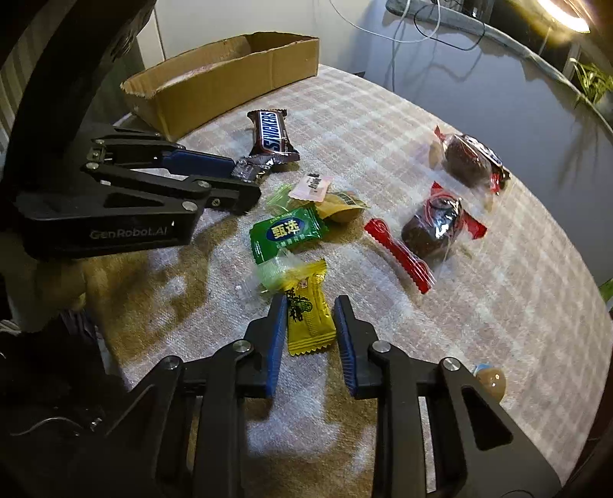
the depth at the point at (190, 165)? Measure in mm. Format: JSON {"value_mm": 145}
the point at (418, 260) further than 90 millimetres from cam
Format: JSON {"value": true}
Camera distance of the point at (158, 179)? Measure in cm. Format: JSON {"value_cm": 9.3}
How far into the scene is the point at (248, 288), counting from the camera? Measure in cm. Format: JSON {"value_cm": 13.1}
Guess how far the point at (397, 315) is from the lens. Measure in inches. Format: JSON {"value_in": 5.0}
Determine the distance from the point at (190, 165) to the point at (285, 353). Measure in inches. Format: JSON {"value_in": 5.4}
